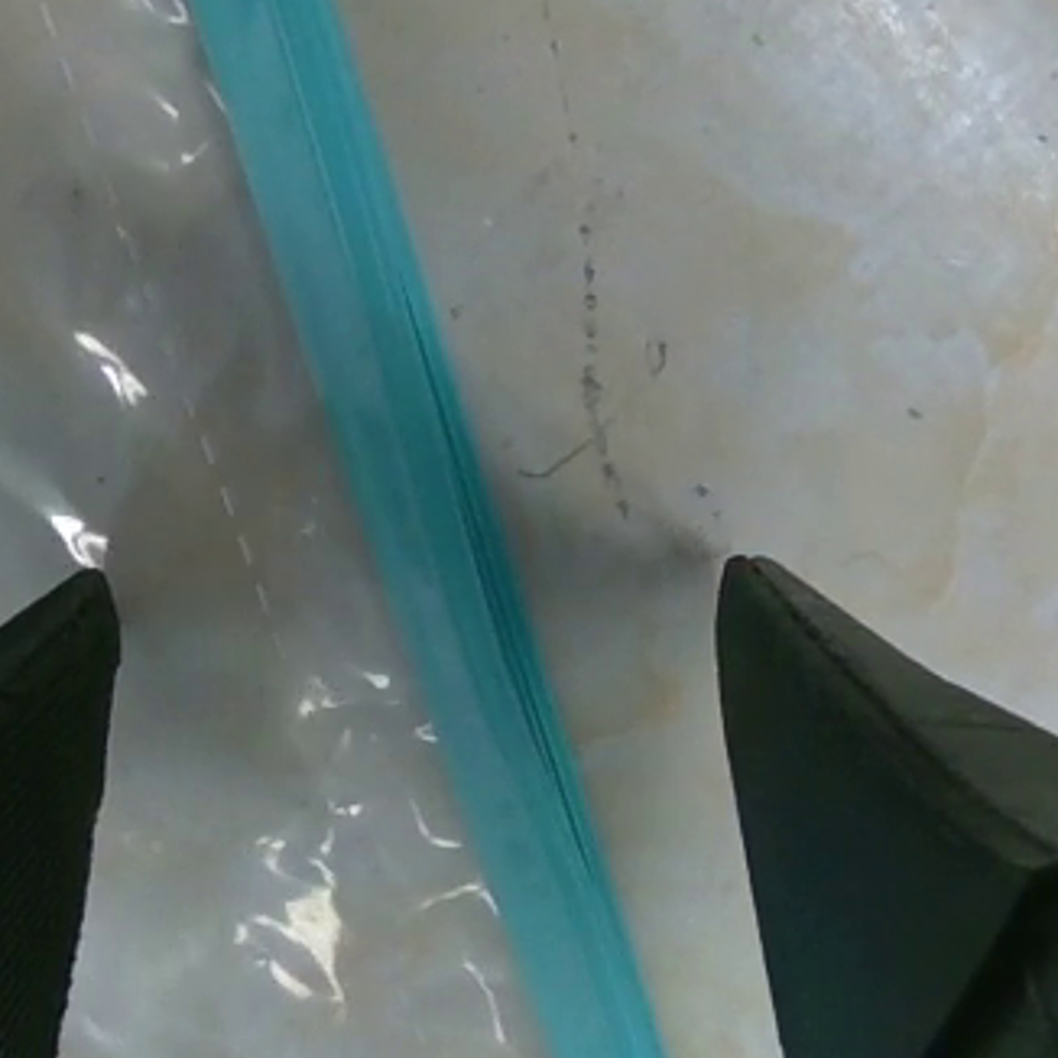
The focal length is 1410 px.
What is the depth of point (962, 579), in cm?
15.9
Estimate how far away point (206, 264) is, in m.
0.15
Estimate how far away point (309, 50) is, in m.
0.14
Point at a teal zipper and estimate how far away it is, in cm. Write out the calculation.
Pixel: (417, 533)
Endpoints: (333, 428), (457, 388)
Apparent span = √((457 - 333)² + (428 - 388)²) = 130 px
True span ≈ 1.4 cm
Distance = focal length × true span / apparent span = 1410 × 1.4 / 130 = 15.2 cm
